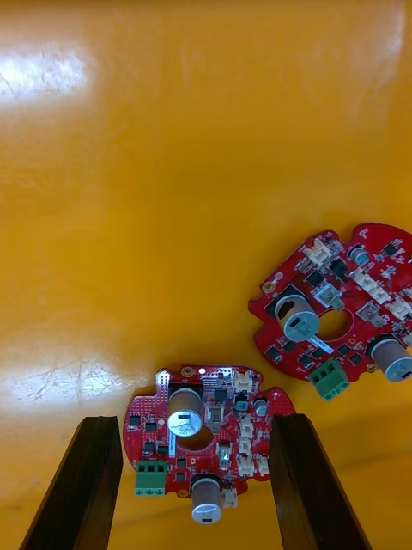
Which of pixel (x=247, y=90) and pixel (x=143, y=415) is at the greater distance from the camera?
pixel (x=143, y=415)
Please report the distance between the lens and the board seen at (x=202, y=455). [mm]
179
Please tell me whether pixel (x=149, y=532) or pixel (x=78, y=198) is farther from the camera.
pixel (x=149, y=532)
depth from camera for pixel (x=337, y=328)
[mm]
172
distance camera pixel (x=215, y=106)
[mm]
128
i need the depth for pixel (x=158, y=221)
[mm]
139
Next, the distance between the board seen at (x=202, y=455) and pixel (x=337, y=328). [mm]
98
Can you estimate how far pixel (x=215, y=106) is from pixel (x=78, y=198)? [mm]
63
